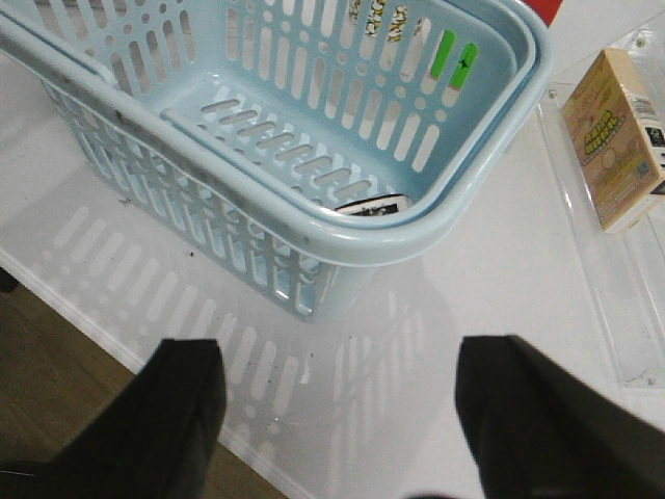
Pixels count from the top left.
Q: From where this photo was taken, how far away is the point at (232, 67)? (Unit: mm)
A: 498 mm
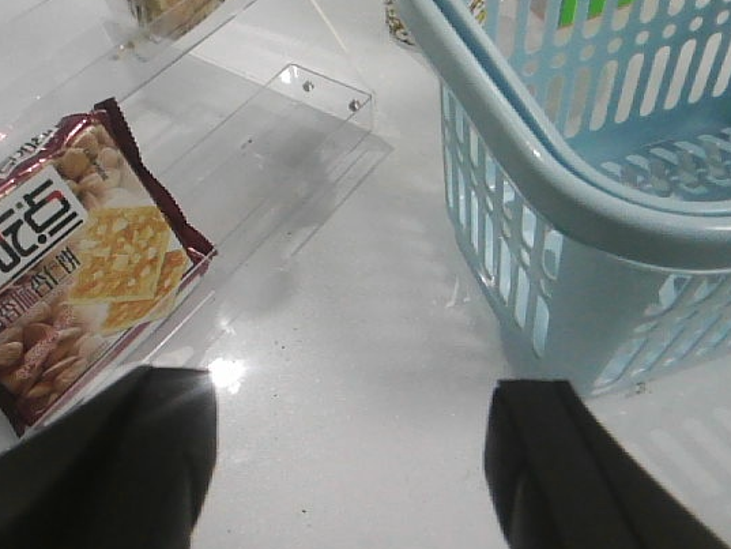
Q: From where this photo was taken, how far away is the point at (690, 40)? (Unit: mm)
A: 430 mm
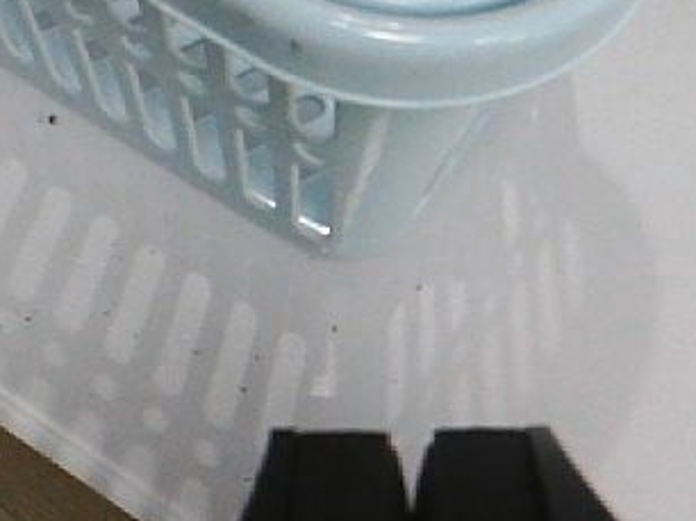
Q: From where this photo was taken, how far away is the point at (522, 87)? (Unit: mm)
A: 222 mm
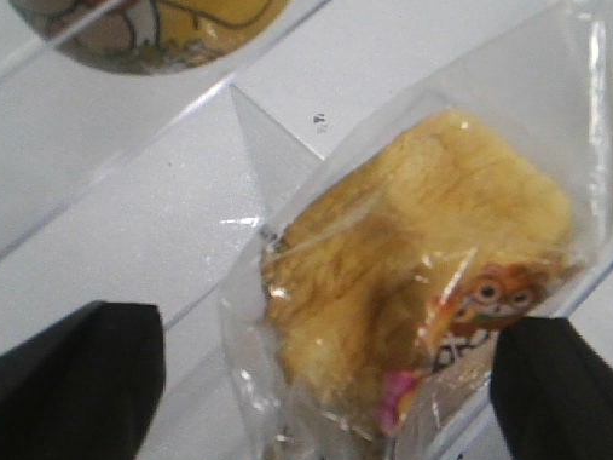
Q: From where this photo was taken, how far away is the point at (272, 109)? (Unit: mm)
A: 356 mm
